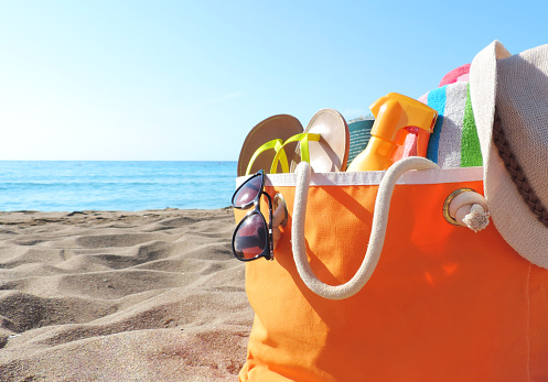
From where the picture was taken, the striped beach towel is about 89 cm away.
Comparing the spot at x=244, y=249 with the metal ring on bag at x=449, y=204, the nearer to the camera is the metal ring on bag at x=449, y=204.
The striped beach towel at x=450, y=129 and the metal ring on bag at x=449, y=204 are 14 cm apart.
